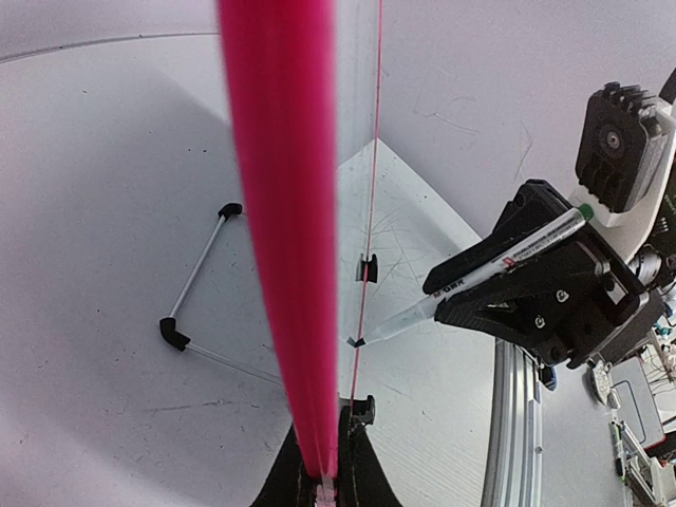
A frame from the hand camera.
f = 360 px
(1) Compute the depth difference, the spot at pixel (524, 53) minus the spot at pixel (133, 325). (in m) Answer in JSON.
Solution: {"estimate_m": 0.315}
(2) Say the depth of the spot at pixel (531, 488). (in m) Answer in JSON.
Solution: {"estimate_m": 0.318}
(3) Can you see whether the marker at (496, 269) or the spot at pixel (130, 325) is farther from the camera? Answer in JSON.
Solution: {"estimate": "spot at pixel (130, 325)"}
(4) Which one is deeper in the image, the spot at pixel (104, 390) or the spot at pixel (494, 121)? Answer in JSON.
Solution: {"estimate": "spot at pixel (494, 121)"}
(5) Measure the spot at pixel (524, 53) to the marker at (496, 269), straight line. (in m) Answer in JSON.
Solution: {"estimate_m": 0.605}
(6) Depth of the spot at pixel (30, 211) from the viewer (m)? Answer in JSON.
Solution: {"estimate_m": 0.208}
